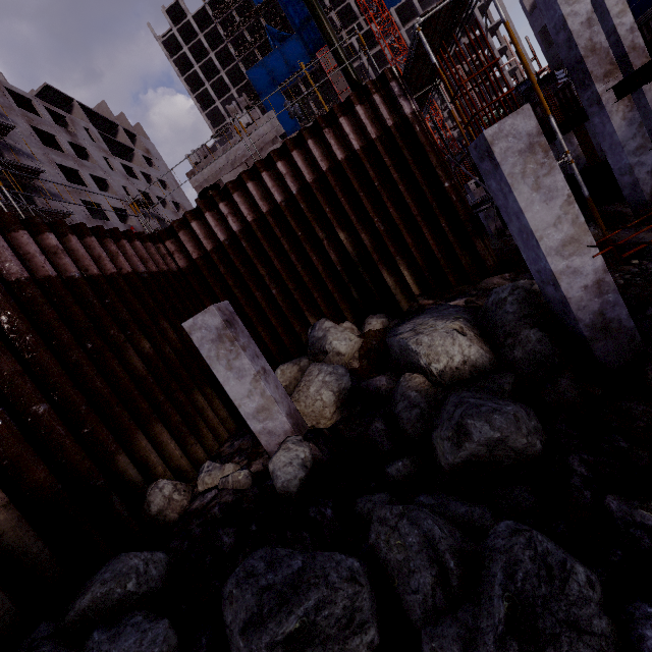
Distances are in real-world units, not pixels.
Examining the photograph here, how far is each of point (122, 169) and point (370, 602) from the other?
53.5m

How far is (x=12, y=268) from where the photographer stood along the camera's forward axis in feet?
16.9

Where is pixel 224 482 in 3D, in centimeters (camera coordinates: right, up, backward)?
(-160, -247, -515)

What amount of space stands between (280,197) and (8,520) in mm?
8246

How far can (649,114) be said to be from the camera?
1243 cm

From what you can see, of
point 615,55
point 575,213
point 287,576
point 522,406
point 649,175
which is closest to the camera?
point 287,576

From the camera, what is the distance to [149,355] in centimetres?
685

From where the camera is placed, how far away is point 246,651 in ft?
8.52

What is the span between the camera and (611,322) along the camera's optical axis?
4.46m

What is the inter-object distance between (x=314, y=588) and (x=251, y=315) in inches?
306

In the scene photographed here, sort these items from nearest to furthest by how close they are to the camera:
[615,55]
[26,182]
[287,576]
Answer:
[287,576], [615,55], [26,182]

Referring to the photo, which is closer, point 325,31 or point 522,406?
point 522,406

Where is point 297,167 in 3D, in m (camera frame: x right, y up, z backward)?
(-0.77, 4.33, -8.91)

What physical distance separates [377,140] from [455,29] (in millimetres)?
3070

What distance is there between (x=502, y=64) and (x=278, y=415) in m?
74.4

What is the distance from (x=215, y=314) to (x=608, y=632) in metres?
5.12

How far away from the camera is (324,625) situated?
2.71m

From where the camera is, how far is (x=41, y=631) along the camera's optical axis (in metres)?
3.17

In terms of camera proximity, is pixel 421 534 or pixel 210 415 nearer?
pixel 421 534

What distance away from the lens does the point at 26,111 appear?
32.0m

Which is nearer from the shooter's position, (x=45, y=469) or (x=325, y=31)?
(x=45, y=469)

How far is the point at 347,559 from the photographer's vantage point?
305cm

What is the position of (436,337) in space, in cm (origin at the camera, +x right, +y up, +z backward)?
(186, -20, -549)
